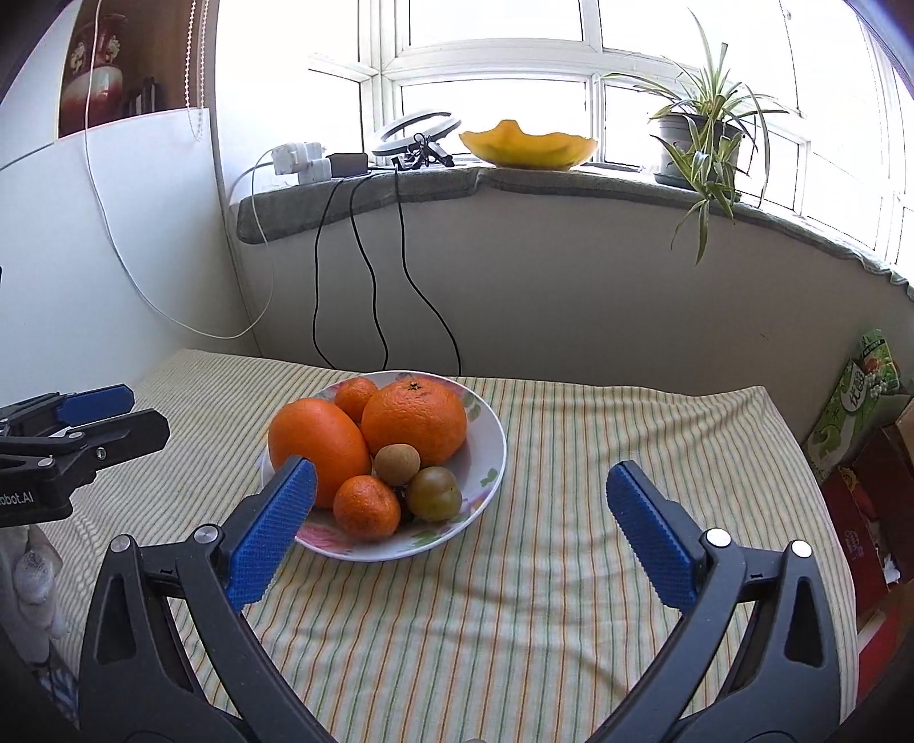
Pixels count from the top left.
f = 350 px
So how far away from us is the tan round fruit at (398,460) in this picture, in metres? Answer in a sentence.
The depth of the tan round fruit at (398,460) is 0.192 metres.
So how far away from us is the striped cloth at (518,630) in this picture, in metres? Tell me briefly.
The depth of the striped cloth at (518,630) is 0.148 metres.
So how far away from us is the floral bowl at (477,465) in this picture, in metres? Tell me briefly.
The depth of the floral bowl at (477,465) is 0.230 metres.
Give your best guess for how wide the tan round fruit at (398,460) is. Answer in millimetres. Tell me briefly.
The tan round fruit at (398,460) measures 27 millimetres across.
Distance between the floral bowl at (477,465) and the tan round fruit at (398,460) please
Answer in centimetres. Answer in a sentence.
The Euclidean distance from the floral bowl at (477,465) to the tan round fruit at (398,460) measures 6.2 centimetres.
